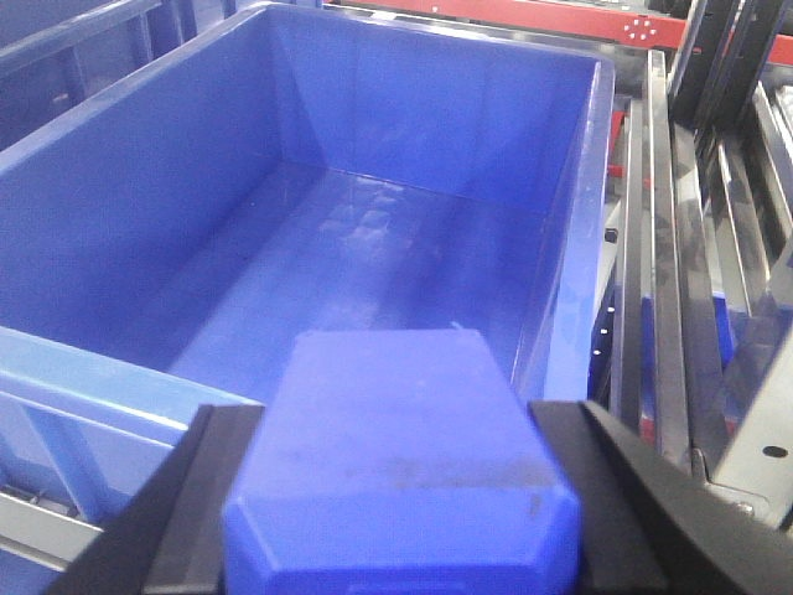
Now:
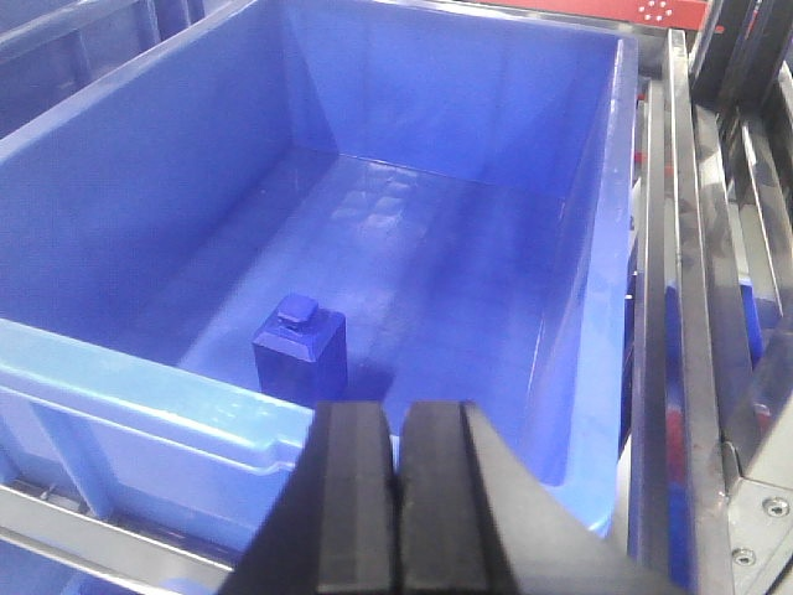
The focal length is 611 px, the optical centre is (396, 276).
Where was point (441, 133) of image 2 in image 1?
[427, 149]
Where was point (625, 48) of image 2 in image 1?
[601, 71]
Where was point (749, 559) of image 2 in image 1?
hidden
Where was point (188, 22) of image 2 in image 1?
[181, 40]
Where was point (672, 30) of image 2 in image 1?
[652, 51]
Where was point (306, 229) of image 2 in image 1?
[294, 242]
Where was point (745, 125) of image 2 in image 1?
[721, 144]
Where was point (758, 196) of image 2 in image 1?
[732, 213]
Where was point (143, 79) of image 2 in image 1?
[136, 96]
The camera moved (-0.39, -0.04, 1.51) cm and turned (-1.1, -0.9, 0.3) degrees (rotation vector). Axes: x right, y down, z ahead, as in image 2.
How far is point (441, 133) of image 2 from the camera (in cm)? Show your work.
In image 1: (427, 149)
Lens distortion: small
Corrected for the turn = (427, 149) rotated by (1.1, 0.9, -0.3) degrees = (436, 136)
Disparity in x = 436 - 441 = -5 px, too small to triangulate
Depth by eye ≈ 62.1 cm
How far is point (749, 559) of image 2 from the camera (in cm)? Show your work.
In image 1: hidden, so can't triangulate
Depth by eye ≈ 37.2 cm
